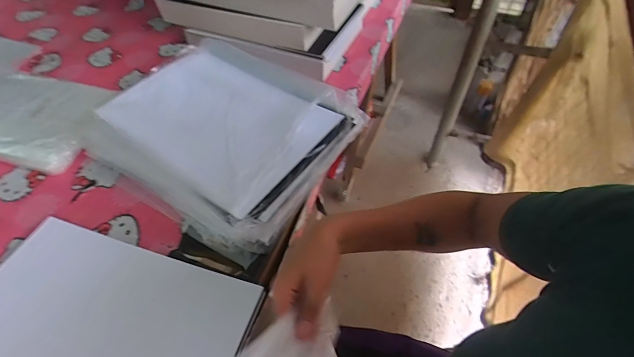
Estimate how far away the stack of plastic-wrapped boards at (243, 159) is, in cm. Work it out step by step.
Edges: (95, 110), (280, 231)
True size ≈ 39.5 cm
Apparent size = √((280 − 95)² + (231 − 110)²) = 221 px
Focal length ≈ 340 px
Depth = focal length × true size ÷ apparent size = 340 × 39.5 ÷ 221 = 60.8 cm
